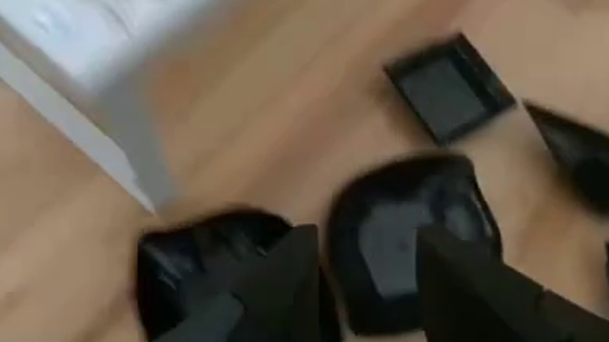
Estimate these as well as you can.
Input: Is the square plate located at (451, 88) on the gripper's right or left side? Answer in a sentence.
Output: The lateral correction needed for the square plate located at (451, 88) is to the right.
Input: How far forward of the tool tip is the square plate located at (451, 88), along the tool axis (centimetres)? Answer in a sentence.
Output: Depth-wise, along the approach, the square plate located at (451, 88) lies in front of the fingers by 22.5cm.
